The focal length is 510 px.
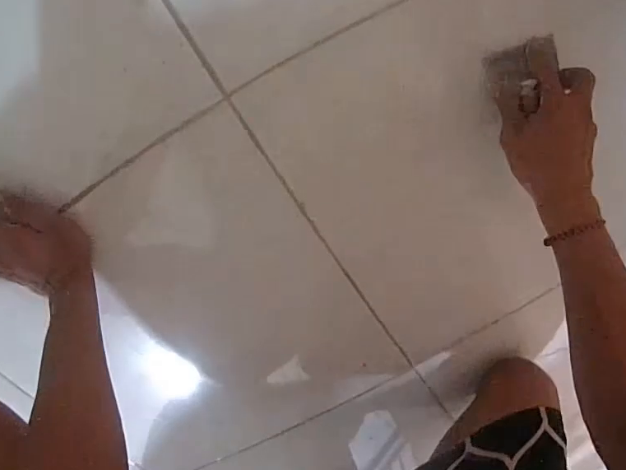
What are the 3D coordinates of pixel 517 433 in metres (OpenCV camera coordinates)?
(0.231, 0.232, 0.521)

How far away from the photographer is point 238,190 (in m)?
0.602

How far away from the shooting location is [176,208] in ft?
2.061

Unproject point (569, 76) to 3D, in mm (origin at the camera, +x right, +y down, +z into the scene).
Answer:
(208, -133, 366)

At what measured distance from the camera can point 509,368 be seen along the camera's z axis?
0.626m

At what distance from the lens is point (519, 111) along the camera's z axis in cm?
37.5

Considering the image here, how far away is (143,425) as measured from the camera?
63.3 centimetres

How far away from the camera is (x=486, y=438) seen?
530mm

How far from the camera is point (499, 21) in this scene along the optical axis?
0.372 metres

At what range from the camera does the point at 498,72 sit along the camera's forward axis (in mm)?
388

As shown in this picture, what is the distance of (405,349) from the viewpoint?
59.0cm

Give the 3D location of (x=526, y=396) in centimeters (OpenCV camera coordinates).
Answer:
(25.7, 20.2, 56.3)
